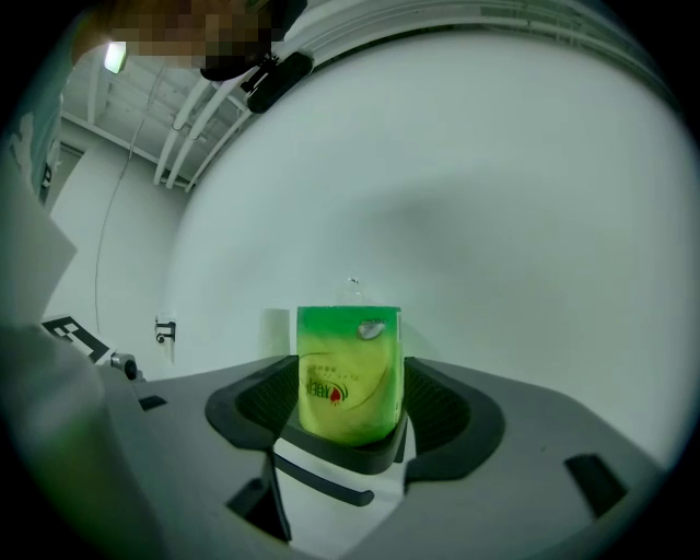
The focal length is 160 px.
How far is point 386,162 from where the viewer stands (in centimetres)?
20.8

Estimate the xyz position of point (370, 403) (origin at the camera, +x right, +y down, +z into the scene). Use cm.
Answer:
(1.4, 8.4, 9.4)

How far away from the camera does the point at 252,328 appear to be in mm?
275

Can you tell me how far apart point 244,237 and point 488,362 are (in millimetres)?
469

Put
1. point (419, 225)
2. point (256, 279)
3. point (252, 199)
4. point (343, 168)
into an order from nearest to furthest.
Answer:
point (419, 225)
point (343, 168)
point (256, 279)
point (252, 199)

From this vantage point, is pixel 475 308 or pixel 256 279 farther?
pixel 256 279

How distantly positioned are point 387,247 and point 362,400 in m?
0.15

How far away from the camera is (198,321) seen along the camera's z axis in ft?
1.35

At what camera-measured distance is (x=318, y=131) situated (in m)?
0.31

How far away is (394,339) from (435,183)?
0.599ft

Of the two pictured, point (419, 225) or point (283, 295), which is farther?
point (283, 295)

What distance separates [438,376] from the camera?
0.06m

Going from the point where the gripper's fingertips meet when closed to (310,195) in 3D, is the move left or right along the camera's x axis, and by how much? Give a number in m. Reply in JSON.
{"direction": "left", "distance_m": 0.060}

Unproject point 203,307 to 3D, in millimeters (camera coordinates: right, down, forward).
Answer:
(-435, 95, 401)

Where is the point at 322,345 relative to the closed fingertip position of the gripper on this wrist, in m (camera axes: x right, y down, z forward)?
(-0.011, -0.007, 0.000)

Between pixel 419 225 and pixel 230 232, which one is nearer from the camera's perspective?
pixel 419 225

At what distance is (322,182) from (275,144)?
33.0cm

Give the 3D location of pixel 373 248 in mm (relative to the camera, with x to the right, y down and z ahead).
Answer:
(30, -33, 194)

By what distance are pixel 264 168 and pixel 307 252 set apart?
34.8 cm

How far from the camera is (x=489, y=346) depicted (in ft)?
0.39

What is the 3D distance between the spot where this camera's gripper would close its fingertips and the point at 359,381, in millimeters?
23

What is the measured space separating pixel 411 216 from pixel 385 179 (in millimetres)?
70

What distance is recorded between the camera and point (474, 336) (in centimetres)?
12.7

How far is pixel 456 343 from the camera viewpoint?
0.13 metres

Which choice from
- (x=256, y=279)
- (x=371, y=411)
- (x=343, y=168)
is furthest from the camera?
(x=256, y=279)

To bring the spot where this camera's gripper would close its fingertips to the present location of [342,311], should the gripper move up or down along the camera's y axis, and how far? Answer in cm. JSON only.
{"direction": "up", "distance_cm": 3.0}

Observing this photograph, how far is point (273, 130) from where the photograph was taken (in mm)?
450
